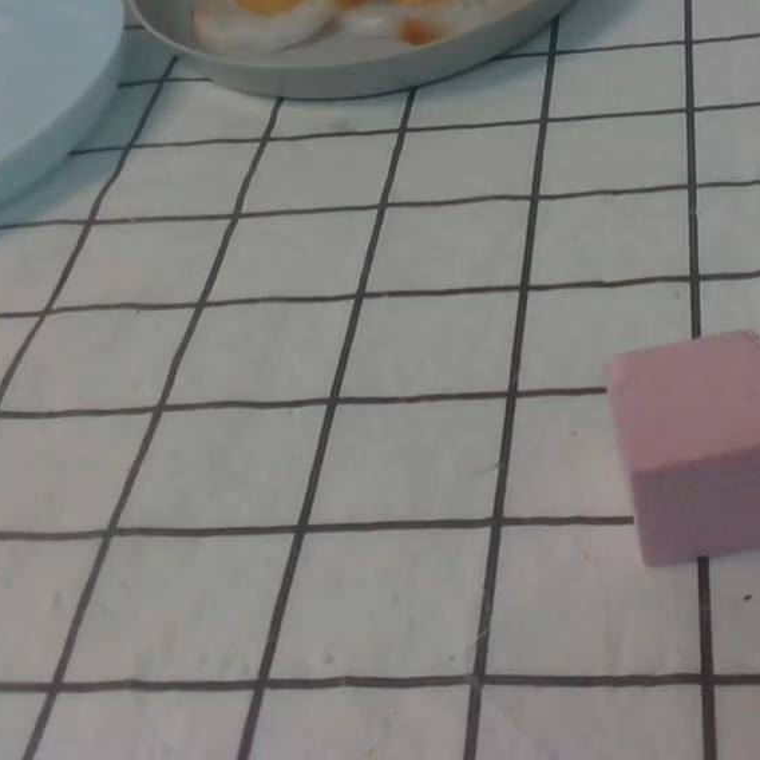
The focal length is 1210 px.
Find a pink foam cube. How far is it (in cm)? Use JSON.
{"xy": [701, 446], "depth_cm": 24.6}
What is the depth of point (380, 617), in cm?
27.3
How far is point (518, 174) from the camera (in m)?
0.381
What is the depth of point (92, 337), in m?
0.356
